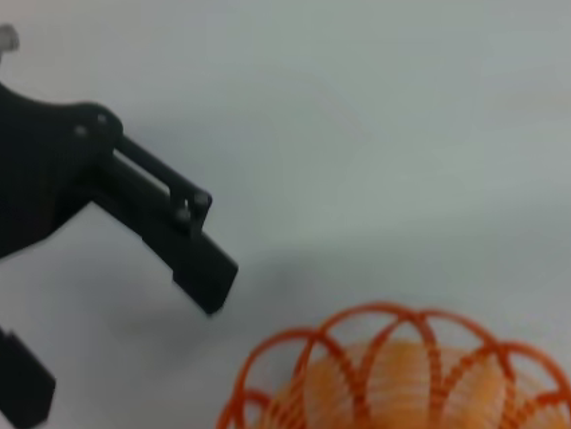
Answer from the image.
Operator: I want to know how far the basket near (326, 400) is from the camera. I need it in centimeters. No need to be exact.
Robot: 27 centimeters
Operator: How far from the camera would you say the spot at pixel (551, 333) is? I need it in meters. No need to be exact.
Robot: 0.31 meters
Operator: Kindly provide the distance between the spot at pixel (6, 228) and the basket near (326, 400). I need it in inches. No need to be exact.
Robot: 5 inches
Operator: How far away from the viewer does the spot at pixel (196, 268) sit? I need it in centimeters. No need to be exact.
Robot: 24 centimeters
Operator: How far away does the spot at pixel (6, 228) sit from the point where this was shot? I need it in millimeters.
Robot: 222 millimeters
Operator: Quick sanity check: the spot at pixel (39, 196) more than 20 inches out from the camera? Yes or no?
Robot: No
